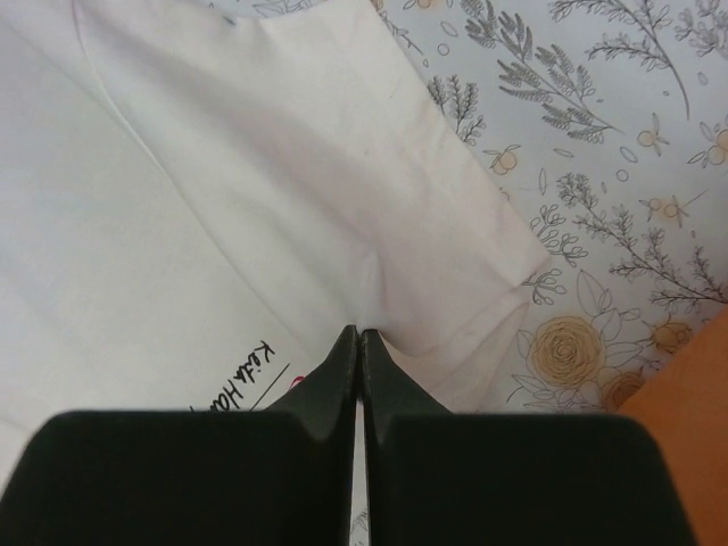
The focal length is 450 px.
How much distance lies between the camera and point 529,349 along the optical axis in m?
0.241

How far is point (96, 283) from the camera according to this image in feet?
0.831

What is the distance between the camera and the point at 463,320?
238 millimetres

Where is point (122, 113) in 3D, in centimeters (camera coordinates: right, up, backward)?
(-13.4, 9.1, -24.5)

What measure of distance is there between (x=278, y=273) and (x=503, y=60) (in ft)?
0.545

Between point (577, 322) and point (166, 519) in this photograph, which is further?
point (577, 322)

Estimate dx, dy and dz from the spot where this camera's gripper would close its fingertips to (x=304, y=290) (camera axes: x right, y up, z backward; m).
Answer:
(-0.031, 0.012, -0.089)

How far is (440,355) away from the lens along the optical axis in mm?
237

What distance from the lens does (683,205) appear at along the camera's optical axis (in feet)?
0.768

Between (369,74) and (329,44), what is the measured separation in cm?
2.7

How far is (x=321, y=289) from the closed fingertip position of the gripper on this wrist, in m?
0.090

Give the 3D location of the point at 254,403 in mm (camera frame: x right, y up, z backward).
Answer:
(-62, -70, -250)

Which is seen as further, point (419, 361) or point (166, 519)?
point (419, 361)

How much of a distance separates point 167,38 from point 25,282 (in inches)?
6.34

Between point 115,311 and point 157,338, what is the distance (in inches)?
1.15

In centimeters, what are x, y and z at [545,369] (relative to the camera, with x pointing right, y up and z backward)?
(9.8, -4.9, -24.1)

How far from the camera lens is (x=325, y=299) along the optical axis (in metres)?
0.236

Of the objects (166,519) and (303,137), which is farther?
(303,137)

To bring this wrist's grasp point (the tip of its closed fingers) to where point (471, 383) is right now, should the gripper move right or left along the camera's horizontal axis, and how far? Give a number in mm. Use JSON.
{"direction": "right", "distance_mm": 59}

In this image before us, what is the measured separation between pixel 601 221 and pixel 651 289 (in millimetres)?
45

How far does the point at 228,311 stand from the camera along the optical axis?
0.818 ft

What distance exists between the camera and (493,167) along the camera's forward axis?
9.42 inches

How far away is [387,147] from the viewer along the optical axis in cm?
24.1

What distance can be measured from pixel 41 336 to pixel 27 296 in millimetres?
24

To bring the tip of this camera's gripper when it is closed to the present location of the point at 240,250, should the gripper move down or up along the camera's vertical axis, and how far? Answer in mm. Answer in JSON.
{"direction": "up", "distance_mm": 34}
